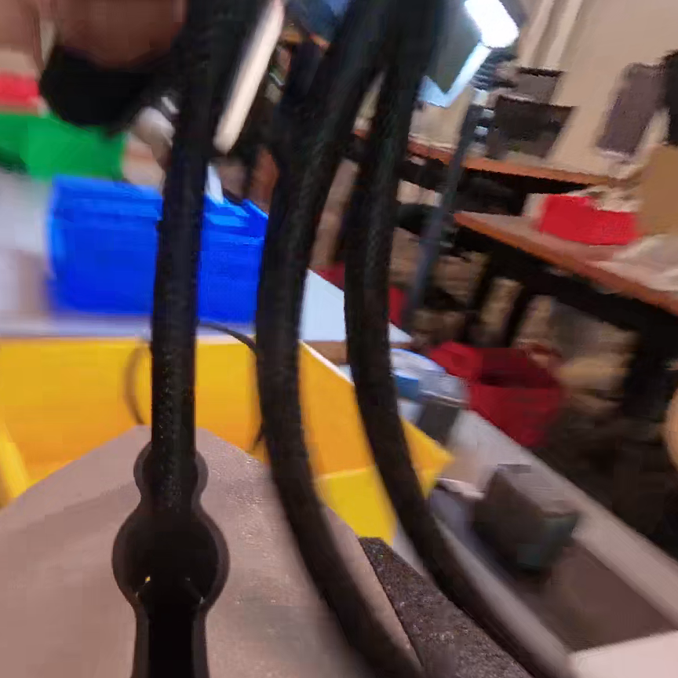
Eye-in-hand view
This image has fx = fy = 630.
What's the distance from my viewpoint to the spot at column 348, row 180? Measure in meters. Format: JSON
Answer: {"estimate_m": 3.32}
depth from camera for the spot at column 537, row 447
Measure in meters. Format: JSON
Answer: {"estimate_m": 2.53}
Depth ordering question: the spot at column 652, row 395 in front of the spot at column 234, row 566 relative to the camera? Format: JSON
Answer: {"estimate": false}
